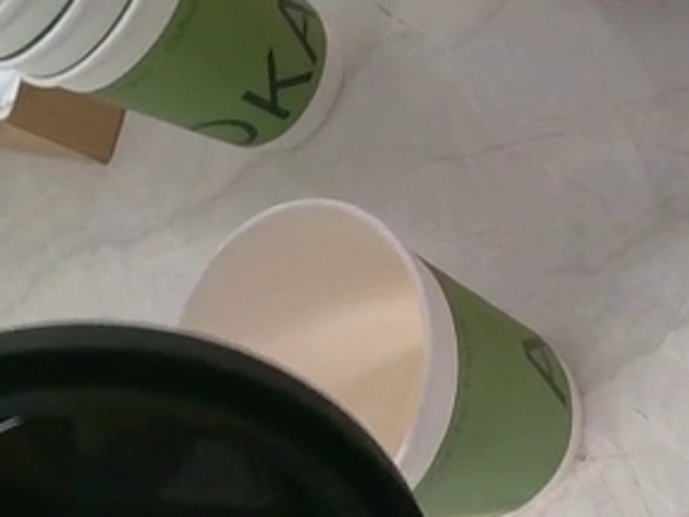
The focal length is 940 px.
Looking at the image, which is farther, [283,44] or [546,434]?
[283,44]

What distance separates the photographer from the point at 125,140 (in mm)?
485

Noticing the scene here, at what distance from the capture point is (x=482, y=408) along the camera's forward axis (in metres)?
0.229

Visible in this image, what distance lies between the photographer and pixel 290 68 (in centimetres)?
37.1

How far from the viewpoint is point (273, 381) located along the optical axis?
0.106 metres

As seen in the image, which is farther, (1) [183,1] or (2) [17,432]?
(1) [183,1]

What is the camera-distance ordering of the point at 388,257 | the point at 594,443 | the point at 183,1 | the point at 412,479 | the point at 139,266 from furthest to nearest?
the point at 139,266 → the point at 183,1 → the point at 594,443 → the point at 388,257 → the point at 412,479

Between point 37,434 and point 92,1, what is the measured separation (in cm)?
22.1

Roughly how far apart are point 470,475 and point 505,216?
123mm

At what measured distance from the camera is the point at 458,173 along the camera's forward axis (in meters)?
0.350

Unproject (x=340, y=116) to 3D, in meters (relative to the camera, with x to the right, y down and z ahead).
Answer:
(-0.001, -0.057, 0.395)

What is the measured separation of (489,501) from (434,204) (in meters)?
0.127

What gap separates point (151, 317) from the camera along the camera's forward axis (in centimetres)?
43.9

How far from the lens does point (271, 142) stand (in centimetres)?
39.9

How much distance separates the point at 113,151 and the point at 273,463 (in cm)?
40.1

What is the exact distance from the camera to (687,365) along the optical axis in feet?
0.914

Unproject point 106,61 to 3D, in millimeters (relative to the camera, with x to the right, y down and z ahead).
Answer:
(-78, -64, 321)

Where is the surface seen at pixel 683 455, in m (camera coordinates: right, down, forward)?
(0.101, 0.058, 0.272)

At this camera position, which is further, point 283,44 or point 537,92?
point 283,44

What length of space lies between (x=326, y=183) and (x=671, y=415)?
0.567ft

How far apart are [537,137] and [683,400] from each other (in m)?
0.107

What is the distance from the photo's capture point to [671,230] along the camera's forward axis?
294mm

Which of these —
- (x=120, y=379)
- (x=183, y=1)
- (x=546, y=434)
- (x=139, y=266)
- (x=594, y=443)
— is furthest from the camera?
(x=139, y=266)
